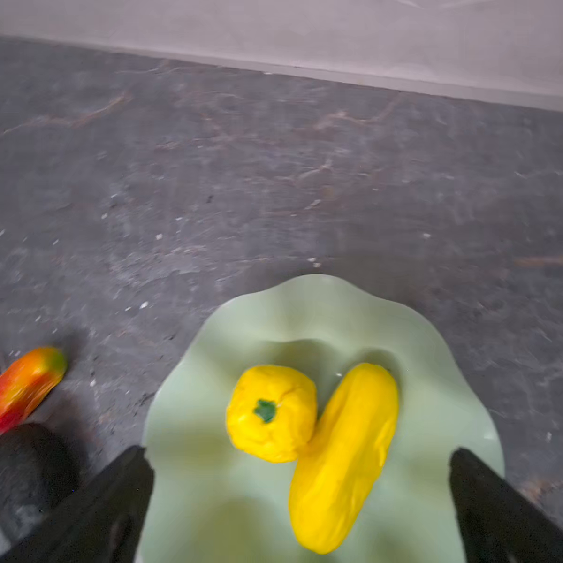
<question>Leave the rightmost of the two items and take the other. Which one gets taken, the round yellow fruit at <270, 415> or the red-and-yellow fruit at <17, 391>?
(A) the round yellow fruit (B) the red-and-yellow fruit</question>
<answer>B</answer>
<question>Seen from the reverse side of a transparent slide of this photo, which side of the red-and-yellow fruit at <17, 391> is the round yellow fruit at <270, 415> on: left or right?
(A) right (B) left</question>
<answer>B</answer>
